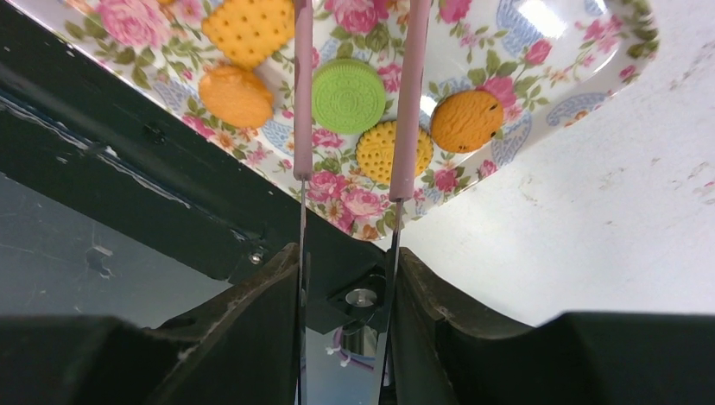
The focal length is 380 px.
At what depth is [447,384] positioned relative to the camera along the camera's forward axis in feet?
0.194

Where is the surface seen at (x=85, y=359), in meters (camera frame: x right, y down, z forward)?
(-0.023, 0.013, 0.031)

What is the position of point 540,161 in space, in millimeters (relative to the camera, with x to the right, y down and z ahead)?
(125, -28, 256)

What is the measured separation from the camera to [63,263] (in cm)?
33.6

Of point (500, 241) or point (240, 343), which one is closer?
point (240, 343)

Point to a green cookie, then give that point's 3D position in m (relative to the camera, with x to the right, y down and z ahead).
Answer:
(349, 83), at (-0.005, -0.065, 0.206)

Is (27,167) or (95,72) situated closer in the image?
(95,72)

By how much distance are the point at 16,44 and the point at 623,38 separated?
32.8 centimetres

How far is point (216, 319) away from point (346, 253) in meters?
0.255

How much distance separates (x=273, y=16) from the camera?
0.182m

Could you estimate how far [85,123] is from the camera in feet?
0.781

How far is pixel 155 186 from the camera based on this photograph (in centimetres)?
27.1

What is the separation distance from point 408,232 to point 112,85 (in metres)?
0.227

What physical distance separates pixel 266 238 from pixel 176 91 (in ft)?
0.452

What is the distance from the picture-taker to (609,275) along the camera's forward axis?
34.2 centimetres

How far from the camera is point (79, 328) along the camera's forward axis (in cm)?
3.2

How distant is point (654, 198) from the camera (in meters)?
0.278

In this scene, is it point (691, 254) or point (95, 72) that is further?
point (691, 254)
